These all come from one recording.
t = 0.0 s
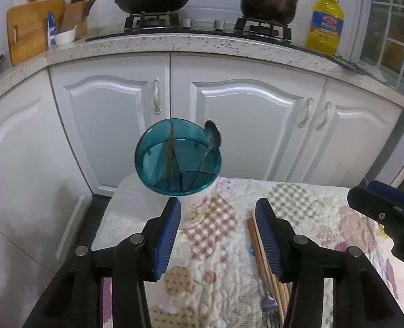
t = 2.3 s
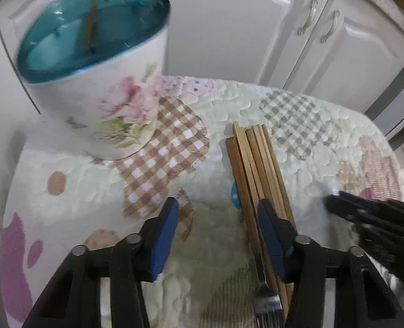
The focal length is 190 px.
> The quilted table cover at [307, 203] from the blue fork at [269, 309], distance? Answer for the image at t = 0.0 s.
9.2 in.
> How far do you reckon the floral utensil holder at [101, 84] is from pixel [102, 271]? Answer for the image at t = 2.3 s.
3.7 in.
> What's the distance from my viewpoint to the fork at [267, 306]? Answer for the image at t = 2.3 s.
4.9 in.
